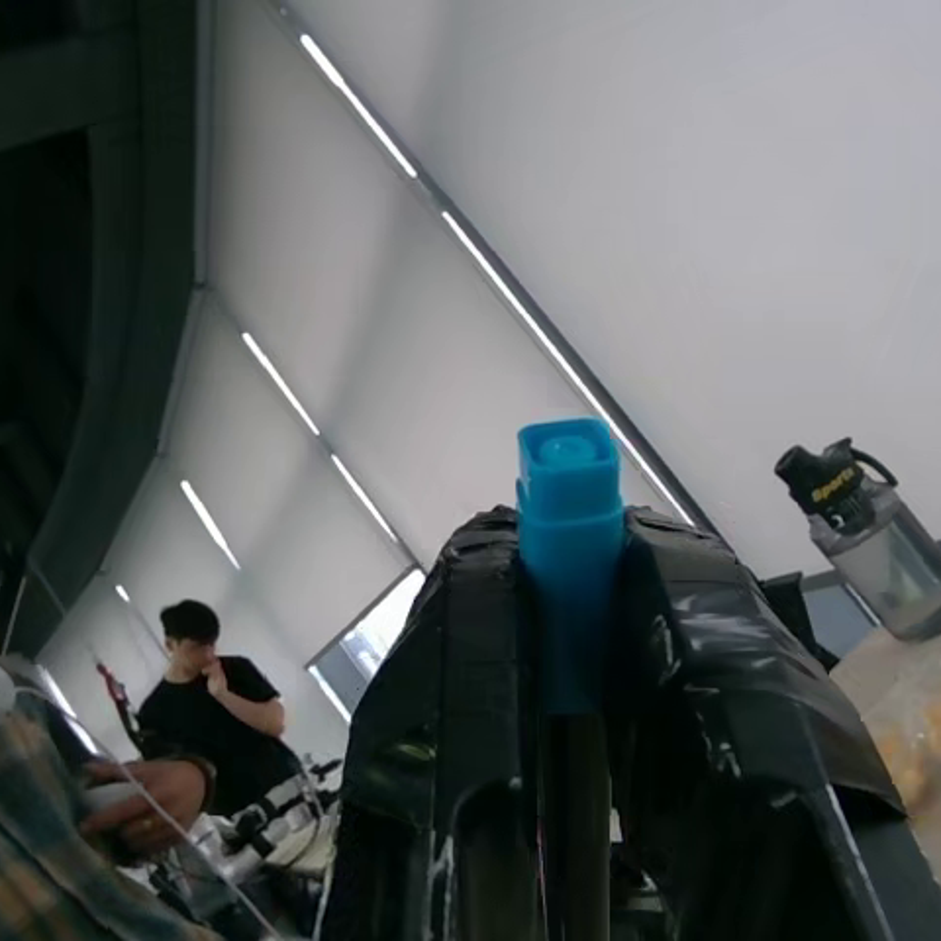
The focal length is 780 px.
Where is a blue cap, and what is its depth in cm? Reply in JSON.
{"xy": [567, 483], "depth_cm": 7.7}
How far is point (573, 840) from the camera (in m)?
0.093
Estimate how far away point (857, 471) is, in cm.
65.9
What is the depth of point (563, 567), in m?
0.080
